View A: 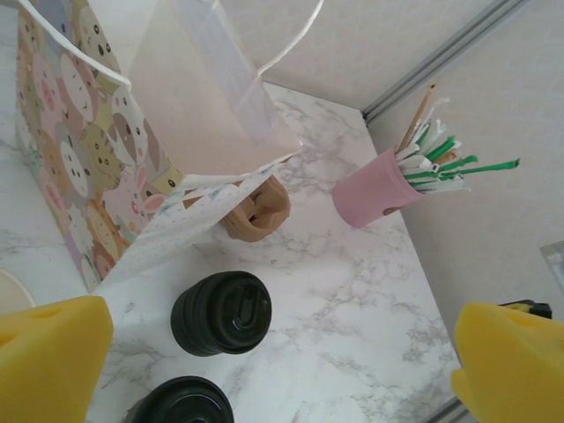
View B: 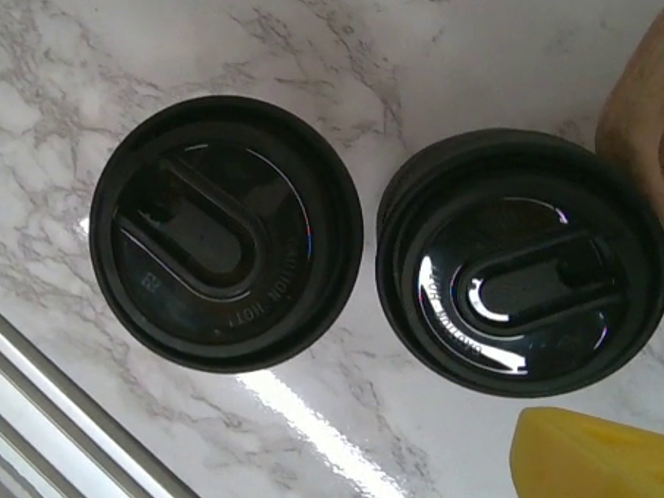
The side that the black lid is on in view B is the left.
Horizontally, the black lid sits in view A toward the left.
